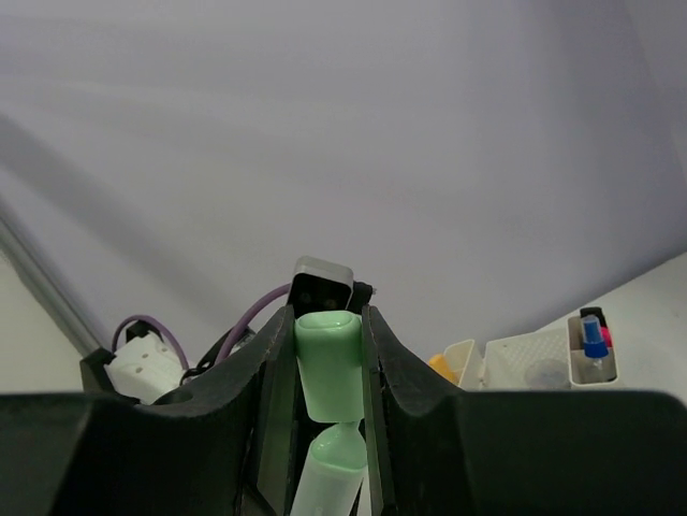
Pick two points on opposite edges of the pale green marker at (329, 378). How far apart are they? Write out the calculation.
True size ≈ 3.9 cm
Edges: (328, 312), (330, 421)
Size in the image = √((330 - 328)² + (421 - 312)²) = 109 px
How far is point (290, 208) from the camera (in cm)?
71.7
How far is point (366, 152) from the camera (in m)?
0.696
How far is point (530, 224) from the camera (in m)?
0.734
